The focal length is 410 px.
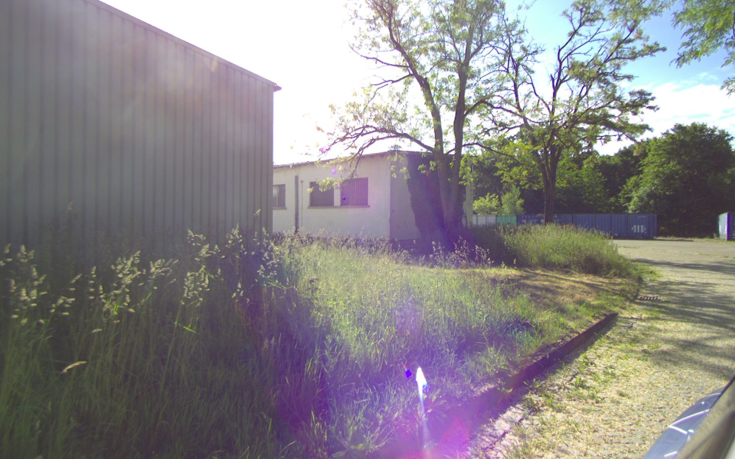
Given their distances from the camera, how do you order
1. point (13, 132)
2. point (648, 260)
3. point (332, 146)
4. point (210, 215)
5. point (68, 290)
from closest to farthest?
1. point (68, 290)
2. point (13, 132)
3. point (210, 215)
4. point (332, 146)
5. point (648, 260)

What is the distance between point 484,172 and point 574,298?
208ft

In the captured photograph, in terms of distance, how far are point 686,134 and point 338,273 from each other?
61859 mm

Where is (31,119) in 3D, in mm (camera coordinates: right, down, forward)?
(-4827, -1517, 5682)

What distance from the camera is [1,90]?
5408 millimetres

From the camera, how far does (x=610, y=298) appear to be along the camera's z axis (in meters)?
8.59

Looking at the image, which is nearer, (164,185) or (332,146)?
(164,185)

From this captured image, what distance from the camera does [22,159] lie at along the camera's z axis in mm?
5628

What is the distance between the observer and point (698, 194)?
53953 mm

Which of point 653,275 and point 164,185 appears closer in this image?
point 164,185

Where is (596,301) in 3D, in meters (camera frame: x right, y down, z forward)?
(4.48, 1.35, 8.23)

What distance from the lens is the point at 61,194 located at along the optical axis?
601 centimetres

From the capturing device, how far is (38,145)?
5771mm

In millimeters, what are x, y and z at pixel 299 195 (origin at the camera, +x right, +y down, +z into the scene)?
(-3803, -1829, 22843)

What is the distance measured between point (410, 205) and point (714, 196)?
165 feet

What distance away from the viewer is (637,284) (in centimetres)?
1129

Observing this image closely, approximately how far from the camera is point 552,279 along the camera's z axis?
33.7 ft

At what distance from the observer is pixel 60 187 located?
6.02 meters

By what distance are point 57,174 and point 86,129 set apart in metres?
0.81

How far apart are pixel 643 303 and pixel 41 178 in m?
11.1

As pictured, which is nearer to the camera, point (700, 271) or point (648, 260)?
point (700, 271)

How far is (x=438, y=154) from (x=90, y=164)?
14.2 metres

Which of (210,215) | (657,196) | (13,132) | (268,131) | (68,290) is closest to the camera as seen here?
(68,290)
